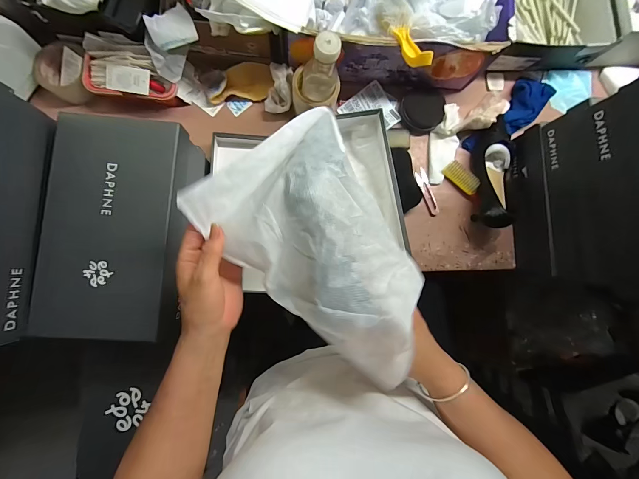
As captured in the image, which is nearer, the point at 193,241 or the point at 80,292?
the point at 193,241

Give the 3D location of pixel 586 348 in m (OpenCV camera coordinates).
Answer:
(0.863, 0.353, 0.949)

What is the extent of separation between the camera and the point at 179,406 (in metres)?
0.297

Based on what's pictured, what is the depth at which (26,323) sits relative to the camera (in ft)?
1.211

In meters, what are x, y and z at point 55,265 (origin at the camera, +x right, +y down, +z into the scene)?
(-0.343, 0.033, 0.381)

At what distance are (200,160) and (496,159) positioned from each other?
59.2cm

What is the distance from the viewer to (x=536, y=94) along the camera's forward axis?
63.2 centimetres

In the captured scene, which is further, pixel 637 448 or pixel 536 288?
pixel 536 288

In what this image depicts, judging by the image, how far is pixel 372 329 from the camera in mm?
262

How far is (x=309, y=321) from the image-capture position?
28.5 cm

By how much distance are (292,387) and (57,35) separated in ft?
2.493

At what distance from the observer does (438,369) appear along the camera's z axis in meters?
0.302

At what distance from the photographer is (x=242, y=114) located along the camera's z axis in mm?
608

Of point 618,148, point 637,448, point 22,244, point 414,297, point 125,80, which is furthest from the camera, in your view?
point 637,448

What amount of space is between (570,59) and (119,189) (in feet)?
2.878

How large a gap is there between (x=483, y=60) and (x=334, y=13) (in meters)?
0.303

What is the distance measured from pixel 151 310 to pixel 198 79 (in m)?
0.475

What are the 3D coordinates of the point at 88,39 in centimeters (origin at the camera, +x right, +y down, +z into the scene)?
(-40.5, -35.0, 51.3)

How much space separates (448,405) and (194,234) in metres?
0.332

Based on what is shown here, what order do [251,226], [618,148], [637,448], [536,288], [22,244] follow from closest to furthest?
[251,226] → [22,244] → [618,148] → [637,448] → [536,288]

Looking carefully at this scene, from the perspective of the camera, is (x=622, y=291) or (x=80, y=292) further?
(x=622, y=291)

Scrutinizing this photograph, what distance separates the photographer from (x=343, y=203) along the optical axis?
0.999 ft

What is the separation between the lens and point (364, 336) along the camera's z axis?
0.266 m
